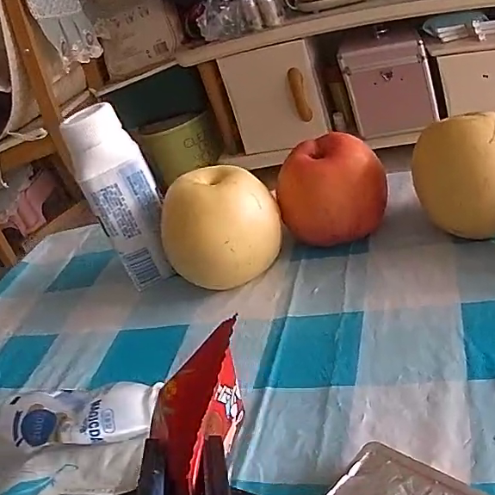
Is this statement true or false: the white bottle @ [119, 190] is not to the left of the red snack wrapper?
False.
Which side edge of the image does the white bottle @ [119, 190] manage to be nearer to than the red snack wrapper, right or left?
Left.
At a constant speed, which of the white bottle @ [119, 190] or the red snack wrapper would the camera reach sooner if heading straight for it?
The red snack wrapper.
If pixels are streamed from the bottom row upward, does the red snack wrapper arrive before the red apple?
Yes.
